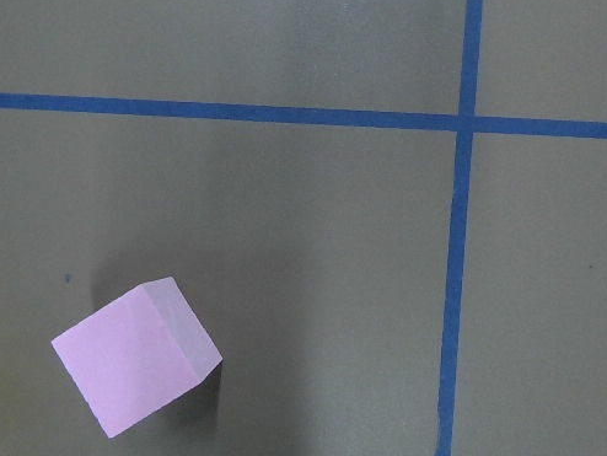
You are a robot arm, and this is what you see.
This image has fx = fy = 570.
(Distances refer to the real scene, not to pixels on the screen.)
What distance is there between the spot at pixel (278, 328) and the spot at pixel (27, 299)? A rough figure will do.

Around 7 in.

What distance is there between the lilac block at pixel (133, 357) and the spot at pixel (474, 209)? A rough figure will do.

Around 9 in.

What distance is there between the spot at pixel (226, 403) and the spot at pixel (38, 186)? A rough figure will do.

Around 7 in.

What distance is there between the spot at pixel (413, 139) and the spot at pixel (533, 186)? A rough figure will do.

Around 3 in.

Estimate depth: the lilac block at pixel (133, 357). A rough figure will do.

Around 12 in.

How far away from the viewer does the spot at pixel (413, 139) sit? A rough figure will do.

Around 14 in.

